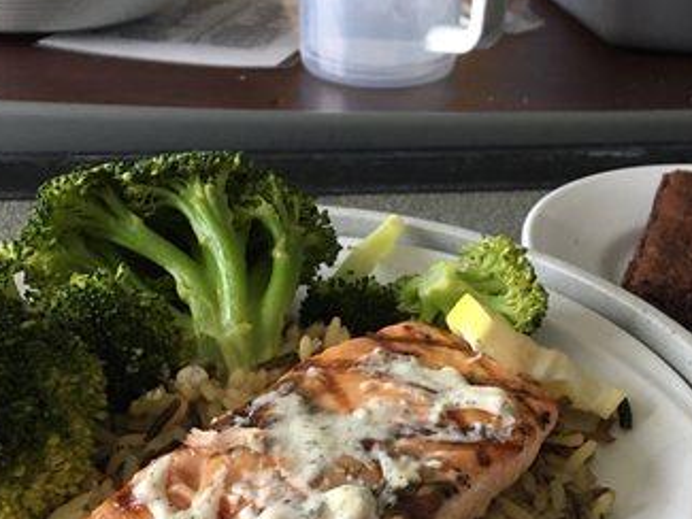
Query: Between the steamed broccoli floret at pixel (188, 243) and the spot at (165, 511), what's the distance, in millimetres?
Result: 122mm
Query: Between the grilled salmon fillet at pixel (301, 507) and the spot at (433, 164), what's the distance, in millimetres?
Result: 276mm
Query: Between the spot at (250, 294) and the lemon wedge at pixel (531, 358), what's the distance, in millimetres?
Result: 79mm
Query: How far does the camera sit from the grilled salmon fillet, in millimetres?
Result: 374mm
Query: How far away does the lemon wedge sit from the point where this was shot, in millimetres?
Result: 435mm
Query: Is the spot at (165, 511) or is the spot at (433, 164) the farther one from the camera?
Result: the spot at (433, 164)
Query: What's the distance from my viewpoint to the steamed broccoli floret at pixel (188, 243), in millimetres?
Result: 477mm
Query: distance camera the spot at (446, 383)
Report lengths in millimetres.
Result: 410mm
